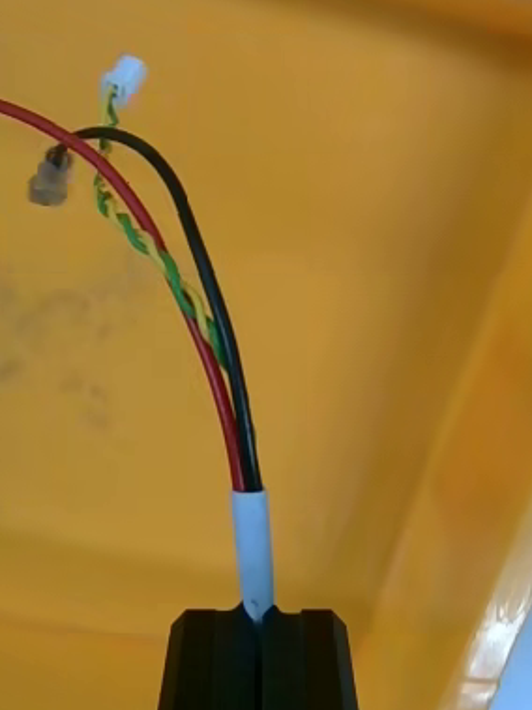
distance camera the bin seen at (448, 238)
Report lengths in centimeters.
25.7 centimeters

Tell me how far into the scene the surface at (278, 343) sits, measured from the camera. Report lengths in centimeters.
26.9 centimeters

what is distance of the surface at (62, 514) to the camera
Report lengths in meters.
0.293 meters

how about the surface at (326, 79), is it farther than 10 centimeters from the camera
Yes

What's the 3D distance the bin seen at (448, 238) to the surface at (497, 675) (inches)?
5.6 inches

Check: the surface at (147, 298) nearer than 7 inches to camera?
No

